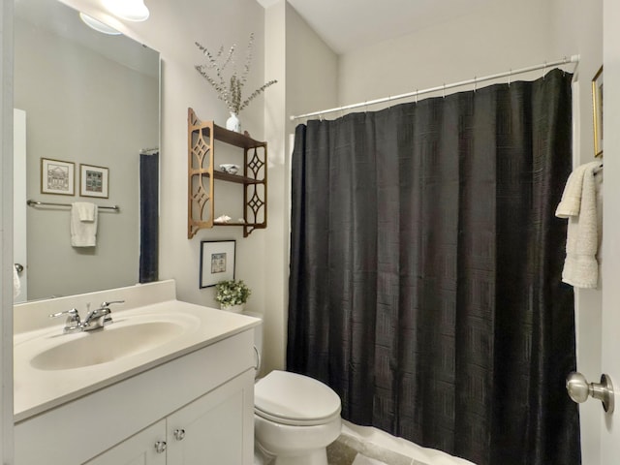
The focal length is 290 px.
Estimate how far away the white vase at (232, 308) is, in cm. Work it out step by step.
Endpoints: (220, 308), (244, 307)
Physical size ≈ 13.1 cm
Size in the image = sqrt((244 - 220)^2 + (308 - 307)^2) = 24 px
Distance = focal length * physical size / size in the image = 290 * 13.1 / 24 = 158.3 cm
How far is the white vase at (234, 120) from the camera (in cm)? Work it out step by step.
Endpoints: (233, 111), (233, 131)
Physical size ≈ 10.7 cm
Size in the image = 131 - 111 = 20 px
Distance = focal length * physical size / size in the image = 290 * 10.7 / 20 = 155.2 cm
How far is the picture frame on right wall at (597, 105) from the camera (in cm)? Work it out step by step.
Endpoints: (597, 70), (597, 157)
Physical size ≈ 27.4 cm
Size in the image = 157 - 70 = 87 px
Distance = focal length * physical size / size in the image = 290 * 27.4 / 87 = 91.3 cm
